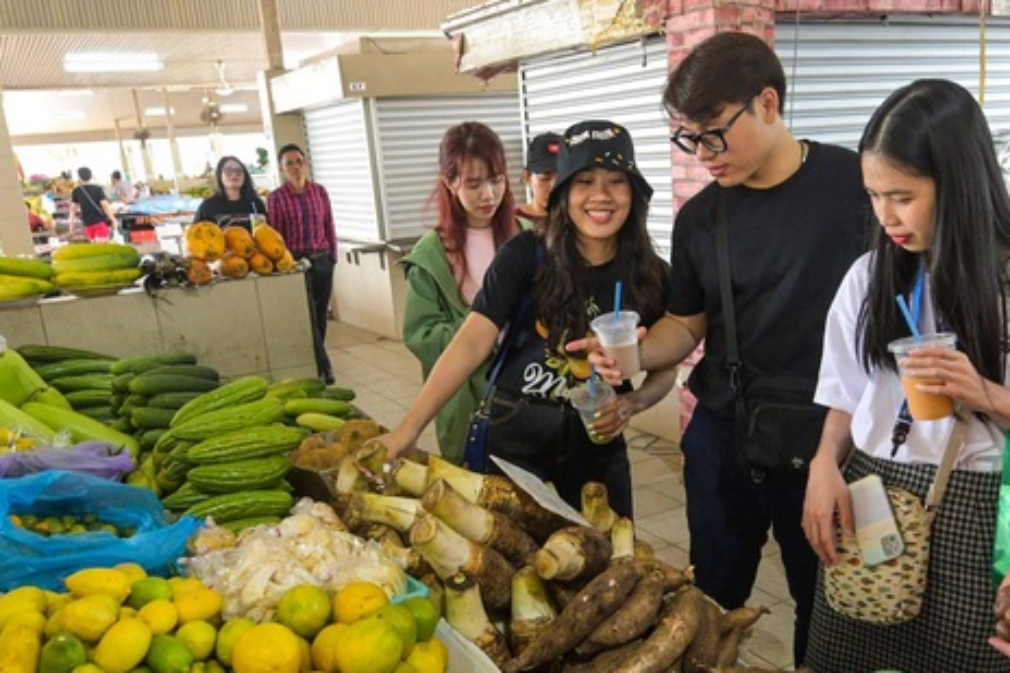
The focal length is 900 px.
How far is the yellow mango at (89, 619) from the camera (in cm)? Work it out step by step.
Opposite edges: (50, 618), (118, 618)
Actual size: about 12.5 cm
Size in the image = 118 - 50 = 68 px
Distance = focal length * actual size / size in the image = 900 * 12.5 / 68 = 165.4 cm
